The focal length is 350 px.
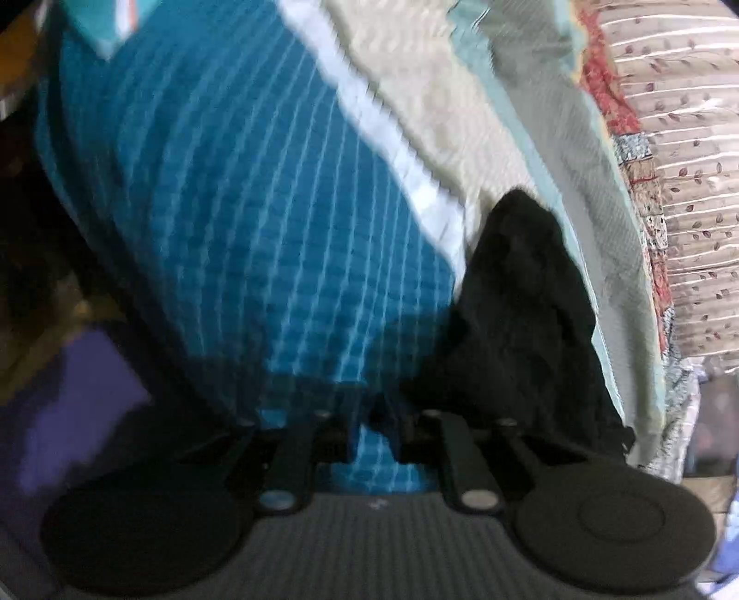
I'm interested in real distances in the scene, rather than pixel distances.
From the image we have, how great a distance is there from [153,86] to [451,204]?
212mm

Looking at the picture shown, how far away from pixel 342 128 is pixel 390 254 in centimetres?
8.5

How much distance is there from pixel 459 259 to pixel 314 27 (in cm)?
21.1

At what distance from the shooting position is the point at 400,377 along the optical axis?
0.190 meters

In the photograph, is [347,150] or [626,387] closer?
[347,150]

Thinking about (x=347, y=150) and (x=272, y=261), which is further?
(x=347, y=150)

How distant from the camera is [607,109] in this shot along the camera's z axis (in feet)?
2.269

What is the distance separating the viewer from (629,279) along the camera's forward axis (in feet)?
2.039

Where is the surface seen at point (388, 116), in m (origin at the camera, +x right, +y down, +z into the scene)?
(0.006, -0.150, 0.226)

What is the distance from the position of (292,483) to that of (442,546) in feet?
0.108

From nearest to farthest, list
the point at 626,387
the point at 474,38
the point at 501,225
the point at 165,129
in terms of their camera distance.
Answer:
the point at 165,129
the point at 501,225
the point at 474,38
the point at 626,387

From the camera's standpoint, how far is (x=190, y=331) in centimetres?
15.6

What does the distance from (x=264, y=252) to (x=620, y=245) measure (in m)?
0.745

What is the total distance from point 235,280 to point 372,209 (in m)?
0.084

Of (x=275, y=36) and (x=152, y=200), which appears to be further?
(x=275, y=36)

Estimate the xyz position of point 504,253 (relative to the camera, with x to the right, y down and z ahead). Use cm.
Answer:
(10.1, -5.2, 26.5)

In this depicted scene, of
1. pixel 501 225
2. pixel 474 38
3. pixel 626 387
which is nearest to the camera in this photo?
pixel 501 225

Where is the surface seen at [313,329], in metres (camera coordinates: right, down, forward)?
(-0.031, 0.006, 0.161)

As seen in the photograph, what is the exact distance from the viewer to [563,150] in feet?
1.798

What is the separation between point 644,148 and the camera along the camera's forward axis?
0.770 meters

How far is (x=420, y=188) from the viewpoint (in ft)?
0.738

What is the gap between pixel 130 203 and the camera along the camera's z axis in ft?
0.432

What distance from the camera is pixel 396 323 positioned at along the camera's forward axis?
0.630 feet
